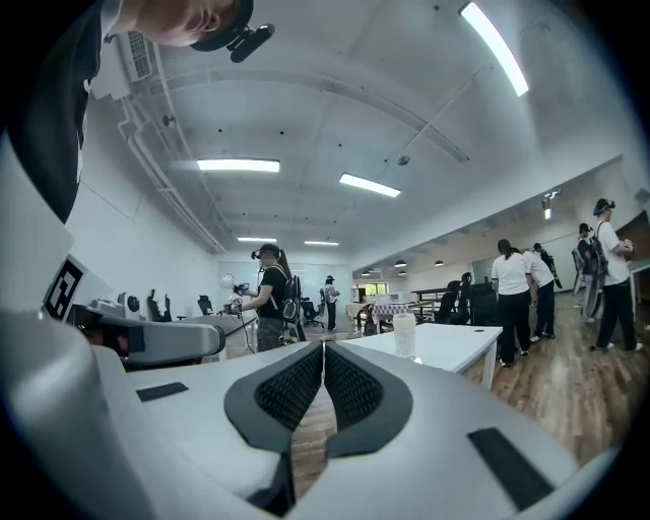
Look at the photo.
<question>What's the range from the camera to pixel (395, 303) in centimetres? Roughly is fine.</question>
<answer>316</answer>
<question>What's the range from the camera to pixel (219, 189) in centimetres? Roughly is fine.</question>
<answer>321</answer>
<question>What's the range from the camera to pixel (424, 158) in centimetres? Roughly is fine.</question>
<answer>249</answer>
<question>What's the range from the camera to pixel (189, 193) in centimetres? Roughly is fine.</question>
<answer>269</answer>
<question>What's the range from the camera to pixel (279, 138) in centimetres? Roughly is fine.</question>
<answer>217</answer>
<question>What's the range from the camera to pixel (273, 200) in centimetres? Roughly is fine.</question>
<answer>401</answer>
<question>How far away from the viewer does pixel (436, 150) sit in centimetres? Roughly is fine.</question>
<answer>222</answer>
